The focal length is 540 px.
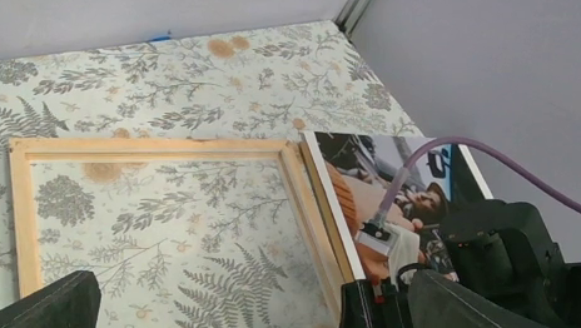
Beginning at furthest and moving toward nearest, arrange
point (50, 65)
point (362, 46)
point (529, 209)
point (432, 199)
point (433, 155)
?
point (362, 46) > point (433, 155) > point (432, 199) > point (50, 65) > point (529, 209)

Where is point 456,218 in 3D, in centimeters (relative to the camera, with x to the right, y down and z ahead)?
(12.8, 4.3, 42.2)

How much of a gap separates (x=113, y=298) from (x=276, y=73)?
17.15 inches

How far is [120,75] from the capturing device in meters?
0.69

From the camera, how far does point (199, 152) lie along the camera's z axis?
26.03 inches

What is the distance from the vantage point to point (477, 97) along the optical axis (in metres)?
0.86

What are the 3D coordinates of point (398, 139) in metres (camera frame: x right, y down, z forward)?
(0.162, -0.035, 0.830)

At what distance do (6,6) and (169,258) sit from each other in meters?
0.33

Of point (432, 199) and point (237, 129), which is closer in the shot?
point (237, 129)

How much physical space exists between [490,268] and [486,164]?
0.52 metres

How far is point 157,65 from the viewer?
2.382 ft

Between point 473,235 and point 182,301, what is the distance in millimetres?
293

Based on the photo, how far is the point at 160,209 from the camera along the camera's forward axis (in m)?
0.59

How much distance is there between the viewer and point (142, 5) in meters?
0.70

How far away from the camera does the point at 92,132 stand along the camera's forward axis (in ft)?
2.02

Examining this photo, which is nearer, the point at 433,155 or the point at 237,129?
the point at 237,129

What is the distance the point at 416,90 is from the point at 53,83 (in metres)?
0.58

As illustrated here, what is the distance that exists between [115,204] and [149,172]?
0.06 metres

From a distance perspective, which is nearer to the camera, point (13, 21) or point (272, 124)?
point (13, 21)

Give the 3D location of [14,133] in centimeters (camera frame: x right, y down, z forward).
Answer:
(-30.0, -3.3, 57.3)

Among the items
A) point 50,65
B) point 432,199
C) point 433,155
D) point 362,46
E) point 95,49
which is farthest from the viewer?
point 362,46

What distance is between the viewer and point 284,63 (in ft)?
2.75

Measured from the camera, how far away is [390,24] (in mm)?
952
